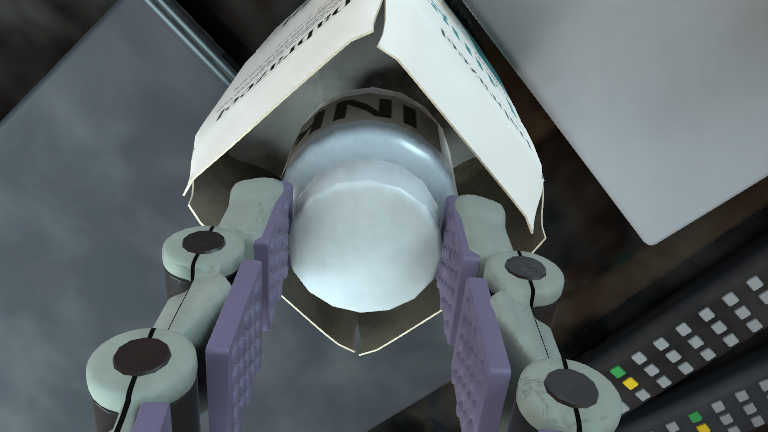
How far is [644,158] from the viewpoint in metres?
0.282

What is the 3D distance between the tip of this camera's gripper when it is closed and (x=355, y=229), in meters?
0.011

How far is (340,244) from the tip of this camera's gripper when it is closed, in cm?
1.2

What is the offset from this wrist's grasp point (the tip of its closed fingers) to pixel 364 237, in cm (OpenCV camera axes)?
(0.0, -0.7, 0.8)

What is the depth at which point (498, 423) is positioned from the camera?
10.4 cm

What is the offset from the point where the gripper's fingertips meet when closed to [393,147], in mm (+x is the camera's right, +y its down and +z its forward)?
(7, -28, 14)

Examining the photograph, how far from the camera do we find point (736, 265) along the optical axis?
336mm

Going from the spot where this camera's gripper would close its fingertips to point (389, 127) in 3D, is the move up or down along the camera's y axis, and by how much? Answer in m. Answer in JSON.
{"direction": "up", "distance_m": 0.033}

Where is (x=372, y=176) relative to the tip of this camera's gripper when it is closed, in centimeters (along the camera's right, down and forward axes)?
(0.2, -2.0, 0.3)

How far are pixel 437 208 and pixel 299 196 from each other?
33 millimetres

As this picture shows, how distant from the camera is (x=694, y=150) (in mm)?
280

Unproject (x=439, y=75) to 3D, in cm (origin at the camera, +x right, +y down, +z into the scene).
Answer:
(1.3, -3.4, 15.8)

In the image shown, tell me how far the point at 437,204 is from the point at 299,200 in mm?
33

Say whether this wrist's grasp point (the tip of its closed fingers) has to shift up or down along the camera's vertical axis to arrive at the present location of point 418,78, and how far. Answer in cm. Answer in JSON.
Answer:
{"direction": "up", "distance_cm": 4.3}

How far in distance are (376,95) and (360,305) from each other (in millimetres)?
56

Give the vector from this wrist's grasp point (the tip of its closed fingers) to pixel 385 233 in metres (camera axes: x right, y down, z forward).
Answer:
(0.005, -0.008, 0.007)

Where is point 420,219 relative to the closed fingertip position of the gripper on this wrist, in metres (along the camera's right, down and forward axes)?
(0.012, -0.011, 0.005)

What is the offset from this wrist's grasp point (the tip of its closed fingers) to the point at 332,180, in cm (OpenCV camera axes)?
(-0.7, -2.0, 0.5)

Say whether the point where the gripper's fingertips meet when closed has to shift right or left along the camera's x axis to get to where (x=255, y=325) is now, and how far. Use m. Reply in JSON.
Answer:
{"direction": "left", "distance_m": 0.019}

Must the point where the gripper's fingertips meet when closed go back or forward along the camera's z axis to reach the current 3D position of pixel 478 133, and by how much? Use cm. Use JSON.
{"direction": "forward", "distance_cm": 2.2}
